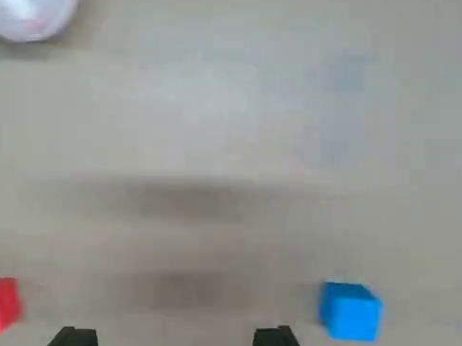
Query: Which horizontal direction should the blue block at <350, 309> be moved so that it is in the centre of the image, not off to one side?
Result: left
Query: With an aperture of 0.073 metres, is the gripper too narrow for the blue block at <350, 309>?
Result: No.
